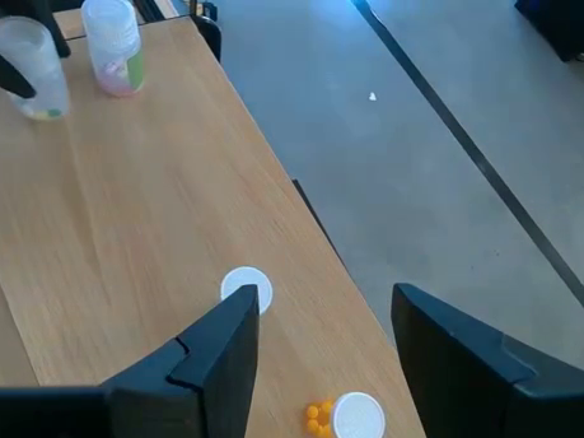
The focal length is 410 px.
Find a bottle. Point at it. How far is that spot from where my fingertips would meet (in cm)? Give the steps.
Where the fingertips would meet: pixel (333, 299), depth ≈ 10.9 cm
Bottle: pixel (120, 64), depth ≈ 28.7 cm
Forward = object depth − fingertip depth = 28.7 − 10.9 = 17.8 cm
Right of the fingertips ≈ -13.2 cm
Down from the fingertips ≈ -13.4 cm
Total distance = √(forward² + right² + down²) = √(17.8² + (-13.2)² + (-13.4)²) = 25.9 cm
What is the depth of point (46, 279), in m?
0.241
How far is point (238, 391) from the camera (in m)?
0.080
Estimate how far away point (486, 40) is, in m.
2.134
